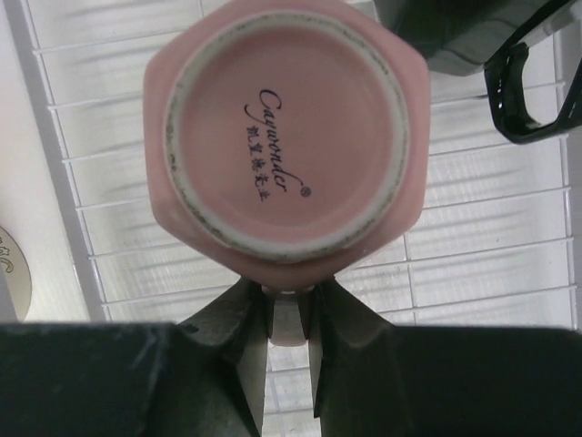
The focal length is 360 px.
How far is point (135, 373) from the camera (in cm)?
3.1
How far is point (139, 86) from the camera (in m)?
0.22
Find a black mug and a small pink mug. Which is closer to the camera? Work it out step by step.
Black mug: at (464, 36), depth ≈ 13.6 cm
Small pink mug: at (287, 106), depth ≈ 8.8 cm
Compare the depths: 8.8 < 13.6
Answer: small pink mug
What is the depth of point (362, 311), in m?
0.09
